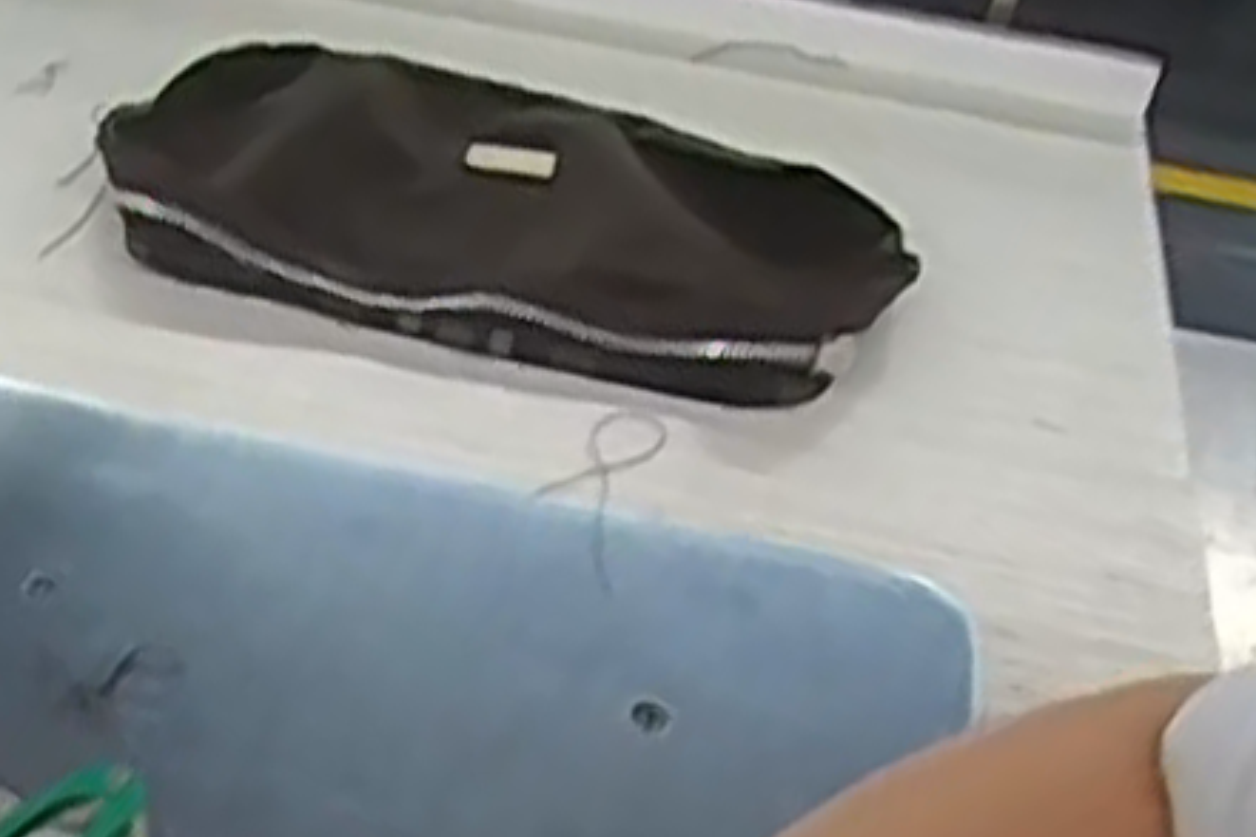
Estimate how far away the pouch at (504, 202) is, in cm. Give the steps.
Edges: (97, 124), (885, 311)
Actual size ≈ 26.7 cm
Apparent size = √((885 − 97)² + (311 − 124)²) = 810 px
Focal length ≈ 1930 px
Depth = focal length × actual size / apparent size = 1930 × 26.7 / 810 = 63.6 cm
